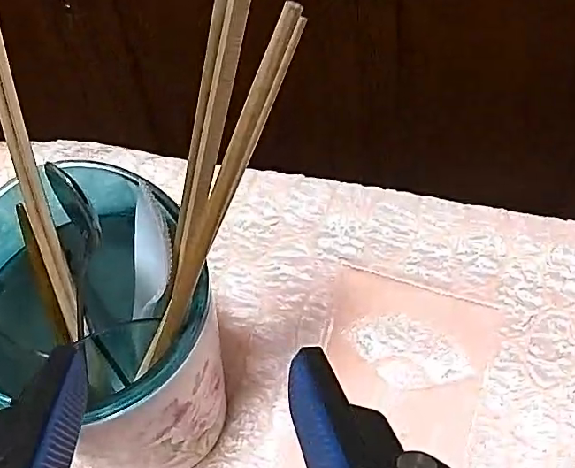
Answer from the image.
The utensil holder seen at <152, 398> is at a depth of 195 millimetres.
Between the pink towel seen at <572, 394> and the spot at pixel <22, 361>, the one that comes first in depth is the spot at pixel <22, 361>.
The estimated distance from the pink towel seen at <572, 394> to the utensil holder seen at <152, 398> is 231 millimetres.
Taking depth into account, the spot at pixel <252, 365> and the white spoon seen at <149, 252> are 109 millimetres apart.
